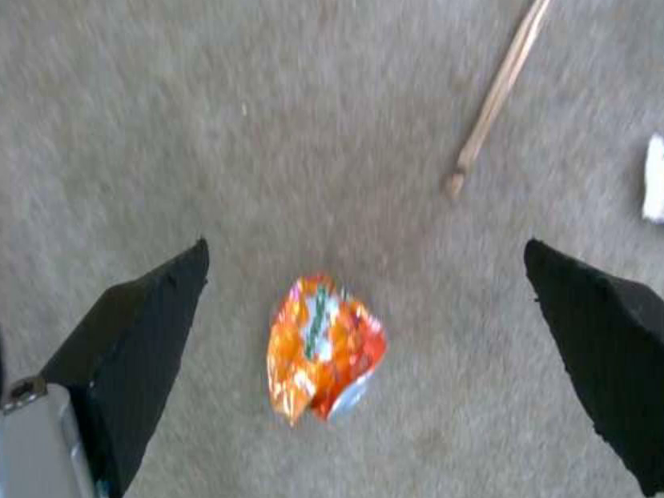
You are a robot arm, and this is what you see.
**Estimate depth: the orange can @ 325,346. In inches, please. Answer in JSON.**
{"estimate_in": 12}

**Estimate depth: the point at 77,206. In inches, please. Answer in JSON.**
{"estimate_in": 15}

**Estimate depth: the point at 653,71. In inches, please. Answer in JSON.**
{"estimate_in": 12}

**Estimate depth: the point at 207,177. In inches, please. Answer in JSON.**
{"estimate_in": 15}

